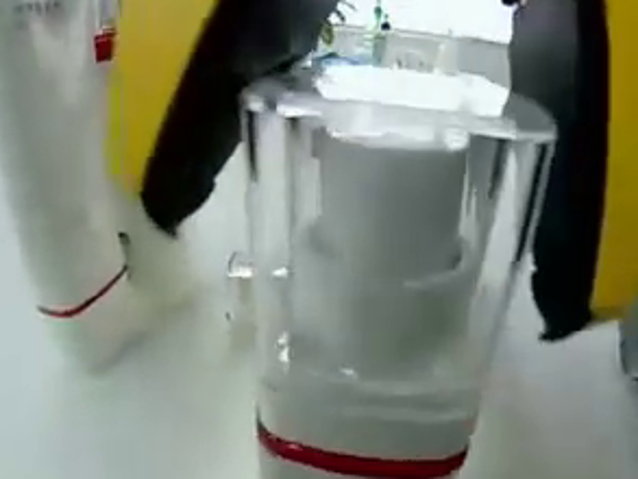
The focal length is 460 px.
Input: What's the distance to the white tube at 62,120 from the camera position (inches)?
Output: Roughly 5 in from the viewpoint.
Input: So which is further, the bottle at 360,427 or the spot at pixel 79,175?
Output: I think the spot at pixel 79,175.
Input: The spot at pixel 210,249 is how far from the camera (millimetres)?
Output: Looks like 266 mm.
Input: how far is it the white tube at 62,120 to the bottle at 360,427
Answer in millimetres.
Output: The distance is about 139 mm.
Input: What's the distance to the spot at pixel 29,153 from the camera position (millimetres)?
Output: The depth is 127 mm.
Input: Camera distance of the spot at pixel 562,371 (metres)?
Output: Roughly 0.18 m.
